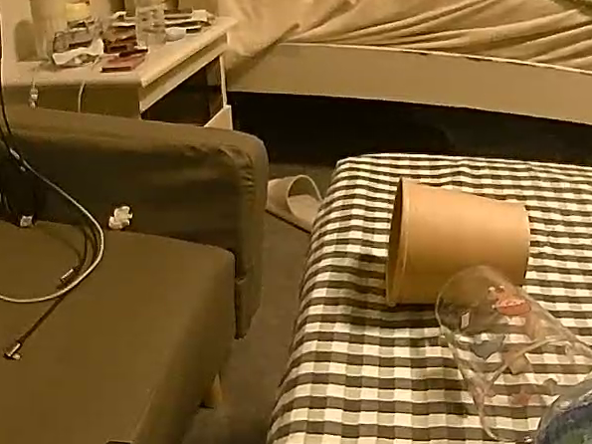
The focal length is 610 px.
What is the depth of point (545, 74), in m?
1.406
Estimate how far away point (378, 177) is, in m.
0.593
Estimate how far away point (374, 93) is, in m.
1.499
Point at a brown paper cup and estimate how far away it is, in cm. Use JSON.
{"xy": [441, 231], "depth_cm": 39.1}
